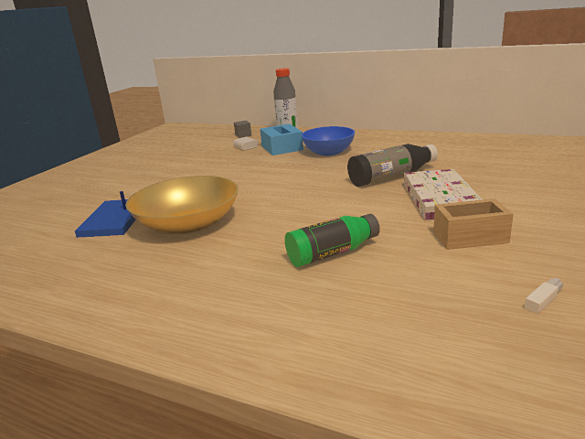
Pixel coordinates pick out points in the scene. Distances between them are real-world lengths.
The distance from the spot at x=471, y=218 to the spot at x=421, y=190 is 5.4 inches.
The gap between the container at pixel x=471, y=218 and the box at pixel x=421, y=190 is 1.1 inches.
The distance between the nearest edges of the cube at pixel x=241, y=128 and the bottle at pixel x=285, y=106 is 2.7 inches.
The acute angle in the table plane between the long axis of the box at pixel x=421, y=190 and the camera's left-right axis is 90°.
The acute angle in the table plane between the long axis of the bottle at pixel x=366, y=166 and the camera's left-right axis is 25°.
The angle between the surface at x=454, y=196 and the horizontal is 0°.
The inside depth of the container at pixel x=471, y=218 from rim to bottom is 1.2 inches.
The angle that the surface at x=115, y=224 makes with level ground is 2°.
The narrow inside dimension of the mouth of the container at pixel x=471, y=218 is 1.3 inches.
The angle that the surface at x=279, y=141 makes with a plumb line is 0°.
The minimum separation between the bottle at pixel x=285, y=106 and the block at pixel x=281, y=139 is 0.6 inches.
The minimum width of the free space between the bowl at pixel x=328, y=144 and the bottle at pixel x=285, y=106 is 3.4 inches.
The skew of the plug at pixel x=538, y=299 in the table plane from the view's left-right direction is 40°.
